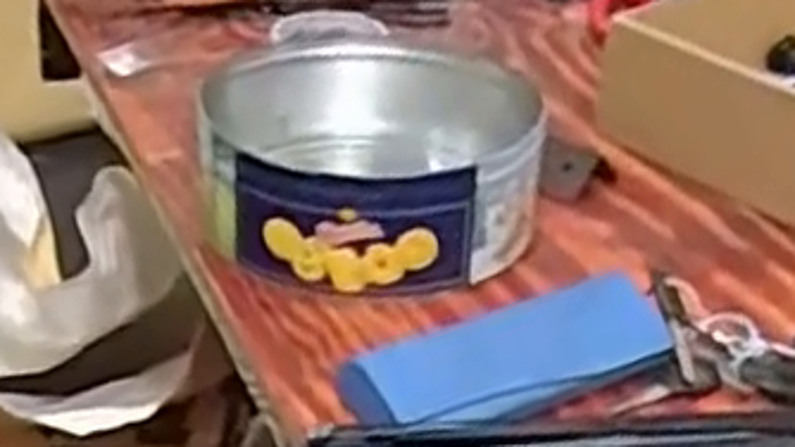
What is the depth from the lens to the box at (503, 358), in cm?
69.7
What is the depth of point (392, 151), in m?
0.845
